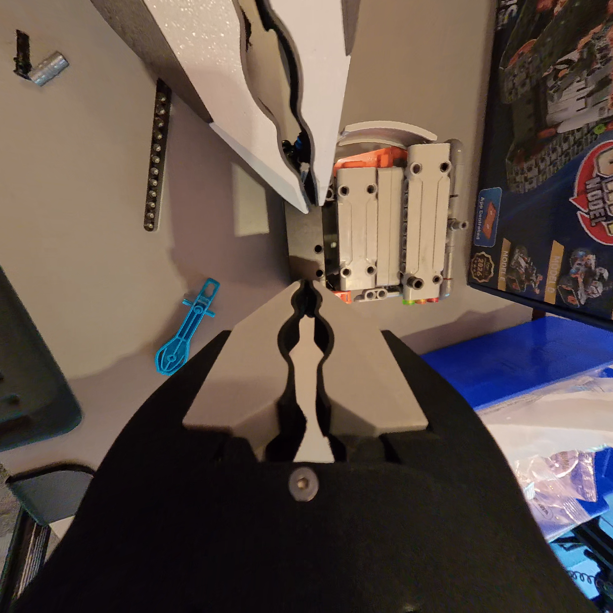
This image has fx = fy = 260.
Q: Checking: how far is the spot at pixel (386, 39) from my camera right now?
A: Roughly 0.202 meters from the viewpoint.
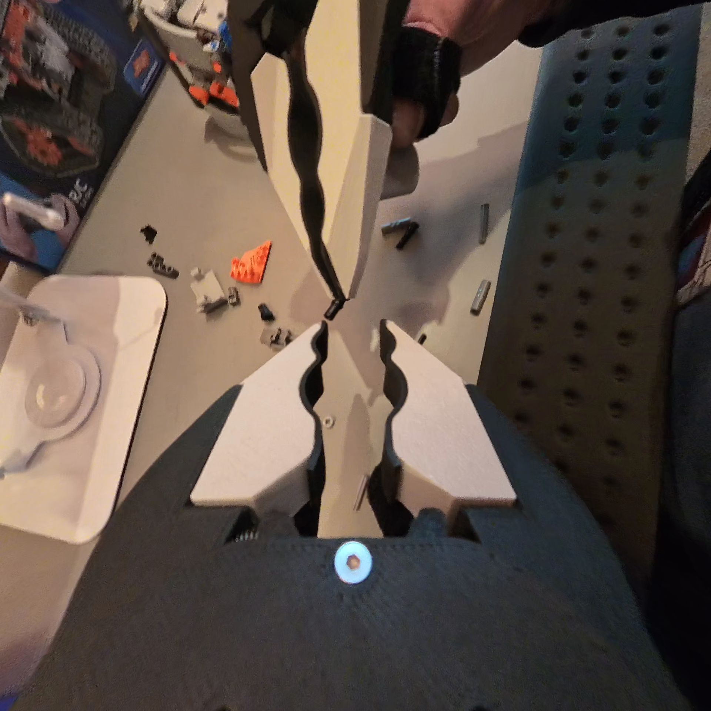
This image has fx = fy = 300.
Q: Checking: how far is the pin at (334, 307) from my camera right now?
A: Roughly 0.137 meters from the viewpoint.
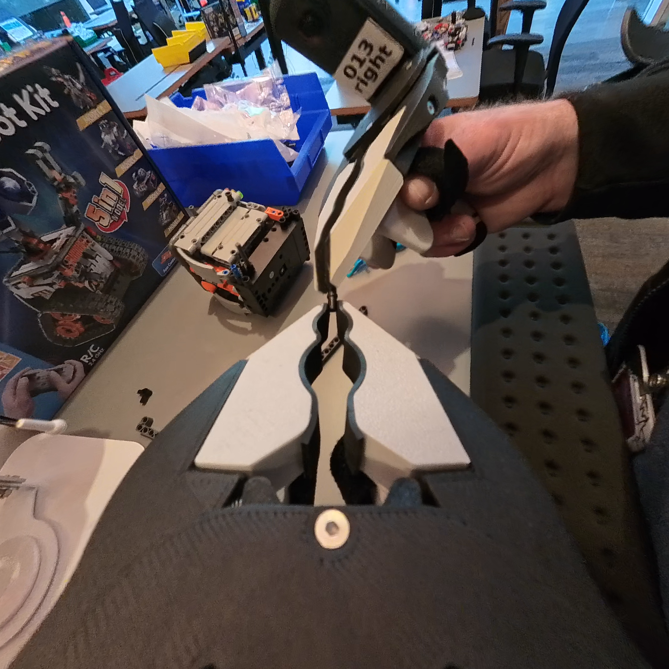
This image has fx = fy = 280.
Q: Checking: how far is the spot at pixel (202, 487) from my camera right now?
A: Roughly 0.059 meters from the viewpoint.
